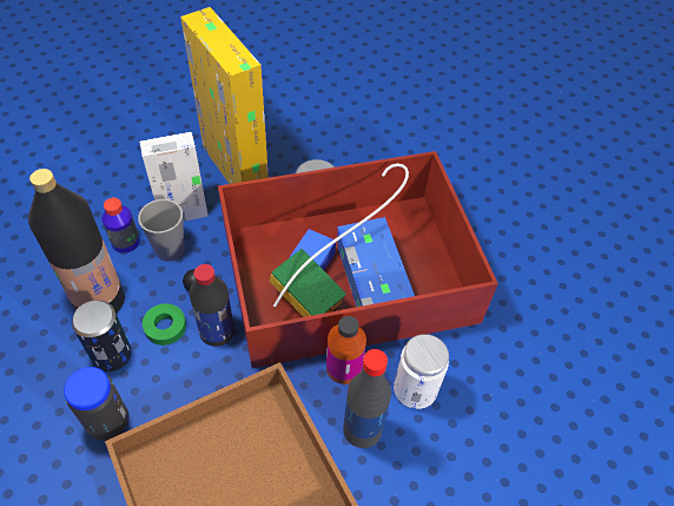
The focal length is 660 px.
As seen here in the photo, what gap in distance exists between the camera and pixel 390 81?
59.55 inches

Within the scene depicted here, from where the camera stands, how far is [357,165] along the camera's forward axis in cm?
118.4

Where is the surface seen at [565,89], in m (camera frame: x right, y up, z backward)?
(0.513, 0.369, -1.518)

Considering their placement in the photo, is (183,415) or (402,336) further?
(402,336)

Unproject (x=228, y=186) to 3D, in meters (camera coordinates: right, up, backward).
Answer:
(-0.190, 0.115, -1.142)

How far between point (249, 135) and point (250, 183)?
0.08m

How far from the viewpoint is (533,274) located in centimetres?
120.3

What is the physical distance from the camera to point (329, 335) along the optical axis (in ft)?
3.26

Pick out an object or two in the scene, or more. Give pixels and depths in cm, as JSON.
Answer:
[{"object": "bottle", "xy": [72, 243], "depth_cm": 94.1}, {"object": "can", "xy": [101, 335], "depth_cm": 96.1}, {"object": "box", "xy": [226, 97], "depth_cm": 108.8}, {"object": "jar", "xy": [96, 403], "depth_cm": 88.8}]

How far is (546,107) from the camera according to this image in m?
1.48

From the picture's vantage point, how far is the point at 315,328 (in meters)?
1.01

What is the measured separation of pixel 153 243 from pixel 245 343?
24.3cm

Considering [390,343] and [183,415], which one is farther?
[390,343]

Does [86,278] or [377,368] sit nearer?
[377,368]

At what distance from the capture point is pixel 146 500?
928mm

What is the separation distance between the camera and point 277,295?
45.26 inches

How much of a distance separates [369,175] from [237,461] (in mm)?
555

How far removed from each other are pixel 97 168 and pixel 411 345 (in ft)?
2.50
